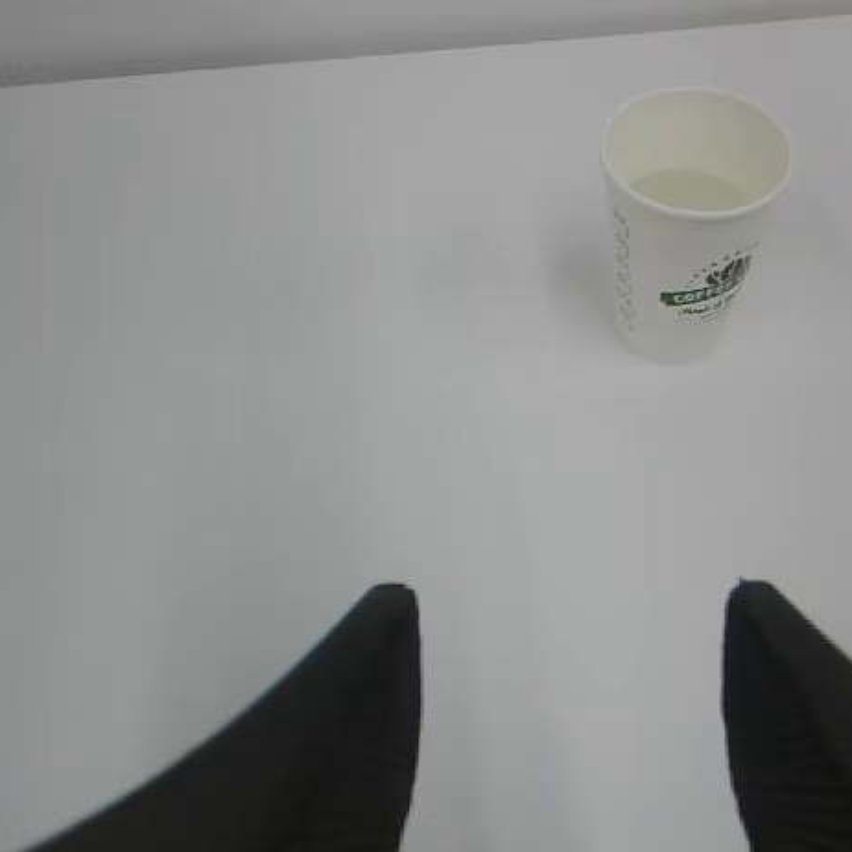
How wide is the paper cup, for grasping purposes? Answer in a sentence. To fit around the paper cup, the fingers should spread 7.2 centimetres.
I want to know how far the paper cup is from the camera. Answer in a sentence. The camera depth at the paper cup is 37.8 centimetres.
